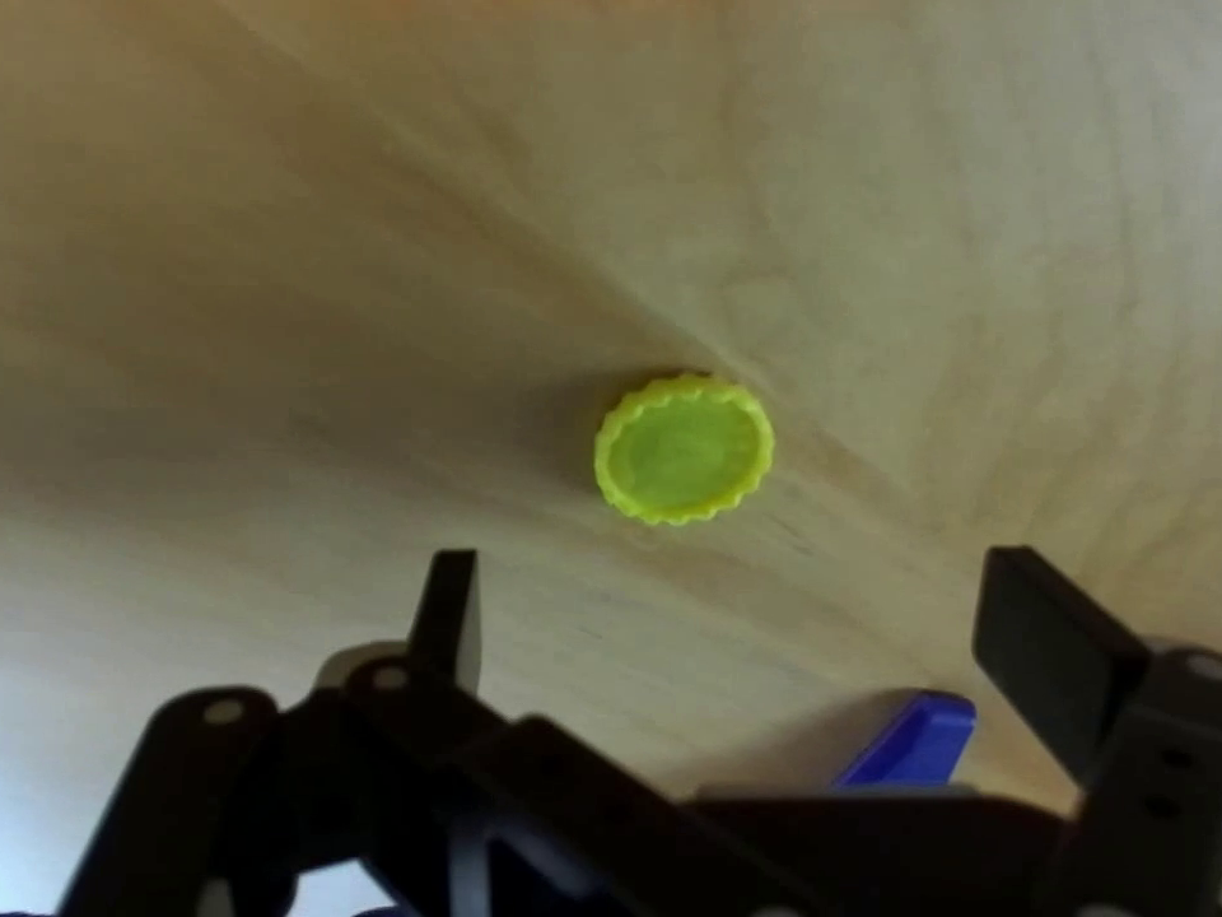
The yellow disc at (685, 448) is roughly 0.032 m across.
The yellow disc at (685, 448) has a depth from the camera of 0.166 m.
